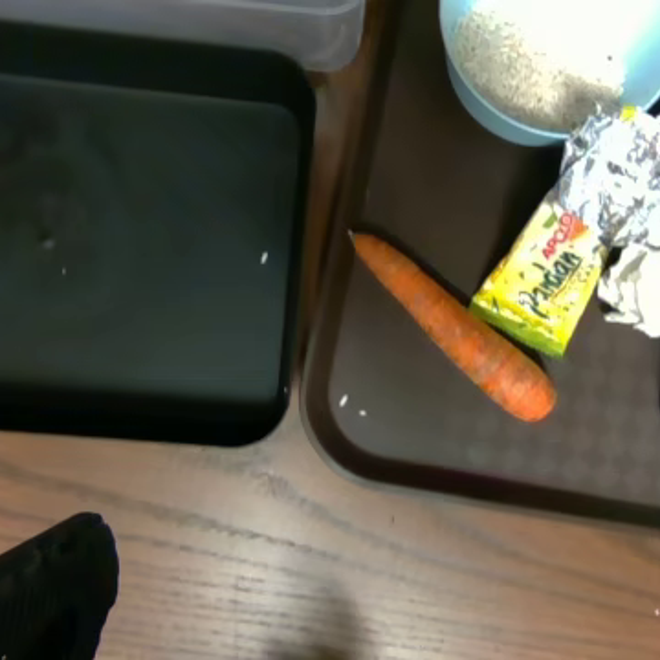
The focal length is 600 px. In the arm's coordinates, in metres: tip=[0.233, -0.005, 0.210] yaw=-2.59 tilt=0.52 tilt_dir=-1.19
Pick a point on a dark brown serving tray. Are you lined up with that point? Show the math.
Dark brown serving tray: pixel (404, 422)
Where the gripper would land: (348, 420)
Gap right in the picture: about 0.029 m
Gap up in the picture: about -0.002 m
Picture right, in the arm's axes = (cos(yaw), sin(yaw)) = (cos(-2.59), sin(-2.59)) = (-0.852, -0.524)
Picture up, in the arm's axes = (-sin(yaw), cos(yaw)) = (0.524, -0.852)
Move = gap right * picture right + gap up * picture up = 0.029 * (-0.852, -0.524) + (-0.002) * (0.524, -0.852) = (-0.026, -0.013) m
Goal = tip + move = (0.233, -0.005) + (-0.026, -0.013) = (0.207, -0.018) m
Length of the move = sqrt((-0.026)^2 + (-0.013)^2) = 0.029 m
Lined up (within 0.02 m)? 0.029 >= 0.02, so no
